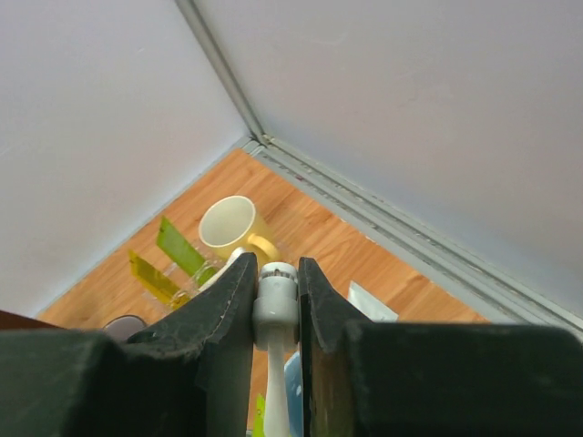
Range to the spot at (159, 233)? Tell me briefly.
Answer: Approximately 457 mm.
What's the z-distance of the spot at (165, 79) from the camera? Tell me briefly.
Answer: About 661 mm.
what is distance of the spot at (304, 239) to the camera
Tell me briefly.
Answer: The camera is 576 mm from the spot at (304, 239).
How far is the spot at (318, 23) from where the picture was taken? Tell me briefly.
Answer: 422 mm from the camera.
